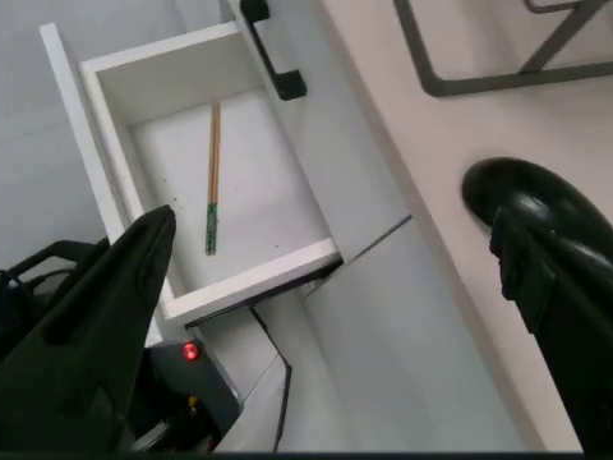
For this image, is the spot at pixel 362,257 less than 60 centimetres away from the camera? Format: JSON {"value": true}
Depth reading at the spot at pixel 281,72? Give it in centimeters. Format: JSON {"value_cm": 35.5}
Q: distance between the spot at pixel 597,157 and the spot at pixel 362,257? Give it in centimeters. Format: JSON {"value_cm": 18.1}
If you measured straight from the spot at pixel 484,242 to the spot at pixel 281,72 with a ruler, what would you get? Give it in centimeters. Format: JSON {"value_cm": 24.2}
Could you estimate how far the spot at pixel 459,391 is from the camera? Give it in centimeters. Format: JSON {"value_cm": 23.9}
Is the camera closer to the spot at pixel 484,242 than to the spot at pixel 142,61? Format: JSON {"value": true}
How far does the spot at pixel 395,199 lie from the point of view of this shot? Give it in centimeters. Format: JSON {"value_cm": 23.4}
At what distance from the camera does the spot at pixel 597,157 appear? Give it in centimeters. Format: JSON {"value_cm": 20.5}
